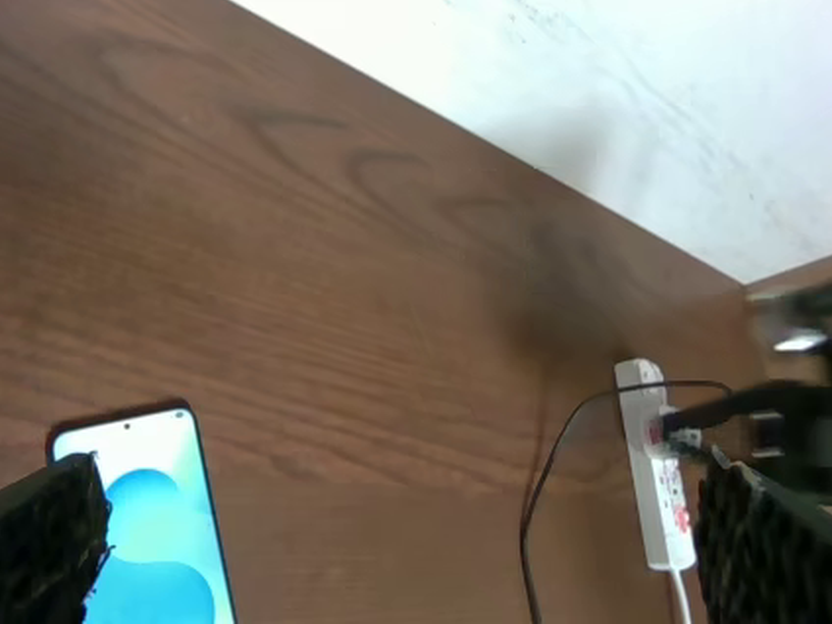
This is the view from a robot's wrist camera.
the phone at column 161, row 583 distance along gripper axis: 143 mm
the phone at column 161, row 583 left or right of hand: left
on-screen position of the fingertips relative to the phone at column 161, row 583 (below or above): above
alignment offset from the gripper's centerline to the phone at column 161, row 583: 125 mm left and 205 mm down
